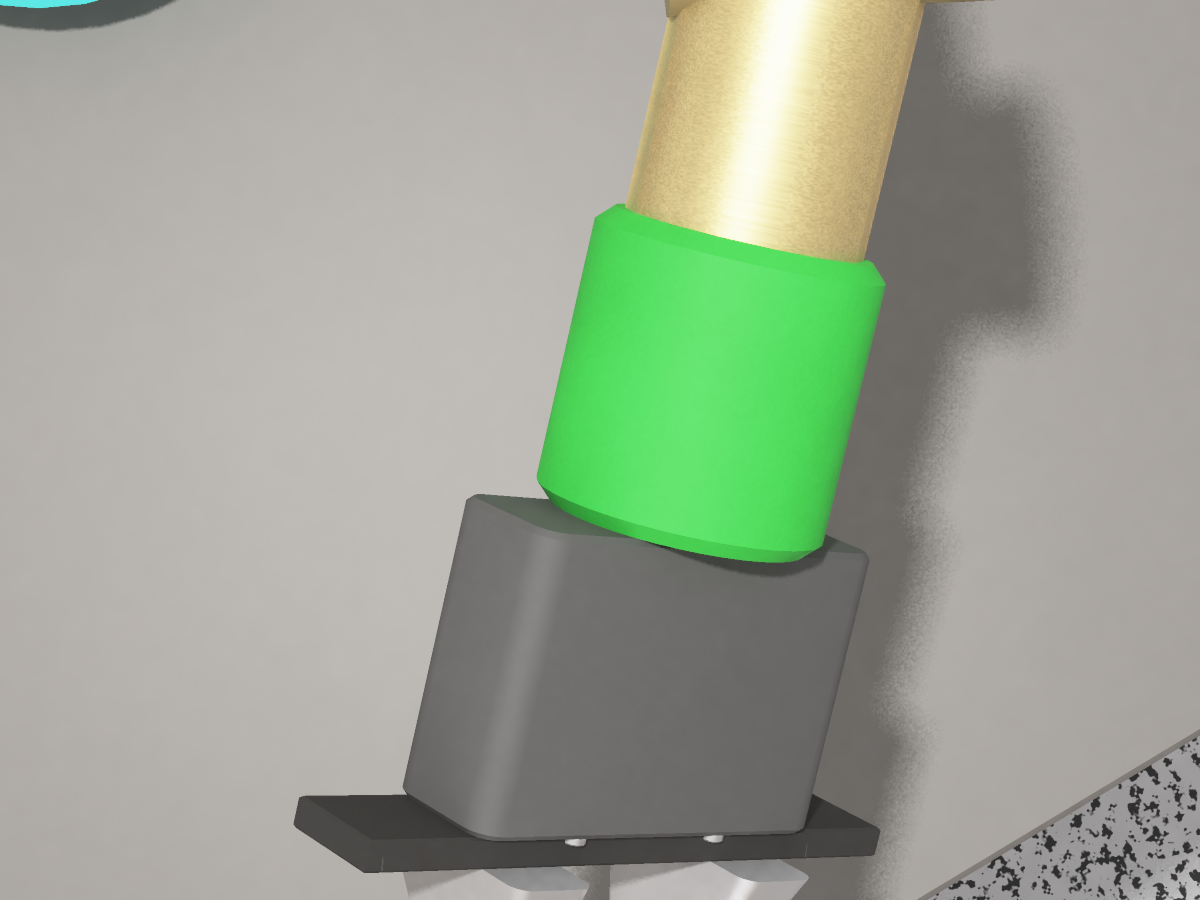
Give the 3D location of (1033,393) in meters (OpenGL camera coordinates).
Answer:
(0.134, 0.018, -0.869)

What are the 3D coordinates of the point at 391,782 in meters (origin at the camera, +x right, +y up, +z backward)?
(-0.064, -0.102, -0.859)

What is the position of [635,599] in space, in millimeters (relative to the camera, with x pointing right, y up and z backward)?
(6, -26, -493)

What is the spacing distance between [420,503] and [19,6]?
193 mm

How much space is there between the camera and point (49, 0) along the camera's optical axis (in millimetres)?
842

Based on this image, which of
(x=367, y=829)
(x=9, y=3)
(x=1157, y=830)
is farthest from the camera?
(x=1157, y=830)

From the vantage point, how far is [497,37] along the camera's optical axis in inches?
34.54

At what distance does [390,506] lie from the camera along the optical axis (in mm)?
866

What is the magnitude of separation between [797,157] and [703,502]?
62 millimetres

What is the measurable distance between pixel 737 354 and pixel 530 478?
38.8 cm

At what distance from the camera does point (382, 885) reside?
0.86 metres

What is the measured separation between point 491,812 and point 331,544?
1.265 feet

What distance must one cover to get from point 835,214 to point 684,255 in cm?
2.8

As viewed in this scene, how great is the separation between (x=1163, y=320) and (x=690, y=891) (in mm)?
395

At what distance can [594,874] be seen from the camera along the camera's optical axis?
85.7 centimetres

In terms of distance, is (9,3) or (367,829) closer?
(367,829)

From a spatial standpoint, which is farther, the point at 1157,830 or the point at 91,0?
the point at 1157,830

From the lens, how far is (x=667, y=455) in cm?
48.5

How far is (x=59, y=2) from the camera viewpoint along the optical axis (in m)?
0.84

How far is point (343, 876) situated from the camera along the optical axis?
2.812ft

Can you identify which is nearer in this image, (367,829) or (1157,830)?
(367,829)

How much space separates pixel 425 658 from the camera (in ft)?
2.83

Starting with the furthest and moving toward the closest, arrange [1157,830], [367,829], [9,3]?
[1157,830] → [9,3] → [367,829]
